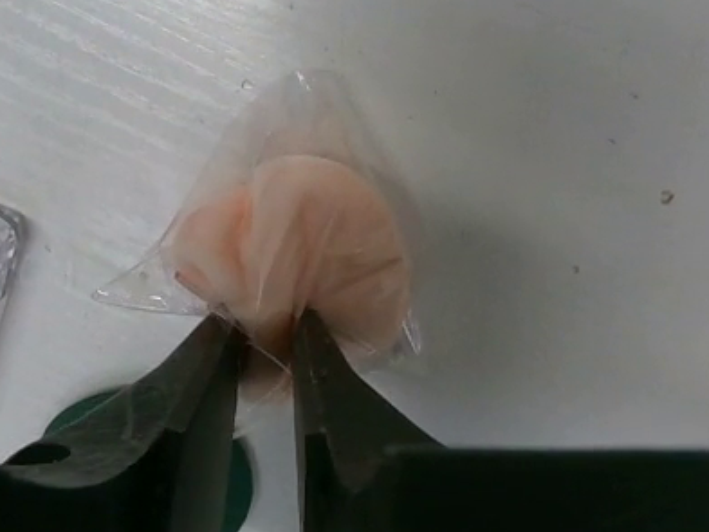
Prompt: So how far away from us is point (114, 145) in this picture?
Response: 14.2 centimeters

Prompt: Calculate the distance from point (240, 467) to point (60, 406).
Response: 4.6 centimeters

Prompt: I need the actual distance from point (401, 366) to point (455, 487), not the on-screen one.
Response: 12.9 centimeters

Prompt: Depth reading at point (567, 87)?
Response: 14.1 centimeters

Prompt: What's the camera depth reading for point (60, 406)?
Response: 16.5 centimeters

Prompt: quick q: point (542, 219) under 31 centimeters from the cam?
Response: Yes

